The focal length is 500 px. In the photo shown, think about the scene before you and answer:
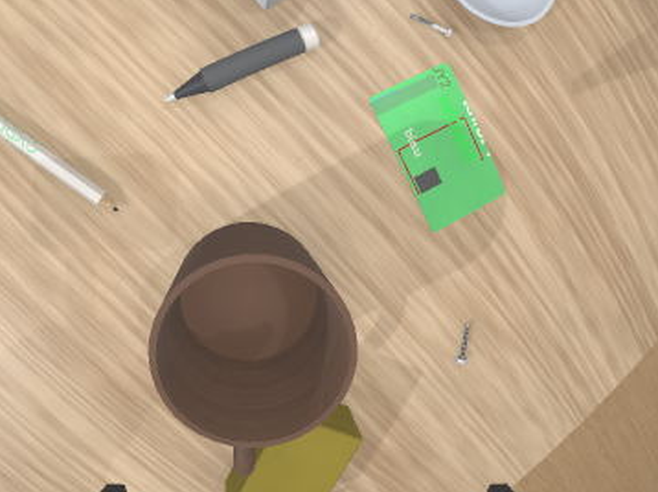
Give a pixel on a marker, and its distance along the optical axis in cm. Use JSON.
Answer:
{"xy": [249, 61], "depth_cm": 24.2}

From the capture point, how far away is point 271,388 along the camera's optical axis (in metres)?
0.244

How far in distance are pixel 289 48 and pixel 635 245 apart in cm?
27.0

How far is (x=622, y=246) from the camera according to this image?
318mm

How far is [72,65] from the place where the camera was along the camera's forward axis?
23.7 centimetres

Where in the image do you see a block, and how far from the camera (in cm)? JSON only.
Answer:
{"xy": [293, 478], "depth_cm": 25.8}

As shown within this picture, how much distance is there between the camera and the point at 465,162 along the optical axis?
0.285m

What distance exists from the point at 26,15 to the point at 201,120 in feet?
0.401

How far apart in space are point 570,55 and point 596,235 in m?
0.121

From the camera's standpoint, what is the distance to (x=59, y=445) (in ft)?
0.894

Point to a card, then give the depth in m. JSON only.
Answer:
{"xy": [438, 145], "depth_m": 0.281}

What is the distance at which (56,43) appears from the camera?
233mm

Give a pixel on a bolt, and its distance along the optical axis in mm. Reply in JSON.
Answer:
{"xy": [464, 346], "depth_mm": 303}

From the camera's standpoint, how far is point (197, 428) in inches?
7.48

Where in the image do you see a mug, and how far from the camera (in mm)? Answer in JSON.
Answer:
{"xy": [252, 342], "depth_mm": 279}

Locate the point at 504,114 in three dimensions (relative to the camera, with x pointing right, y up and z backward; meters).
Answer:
(0.106, 0.081, -0.285)

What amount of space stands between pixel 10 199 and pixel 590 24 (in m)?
0.376

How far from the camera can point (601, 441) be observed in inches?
59.01

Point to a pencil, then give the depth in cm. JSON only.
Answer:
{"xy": [19, 140], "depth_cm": 23.1}

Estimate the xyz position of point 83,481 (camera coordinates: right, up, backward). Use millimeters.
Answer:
(-163, -155, -280)
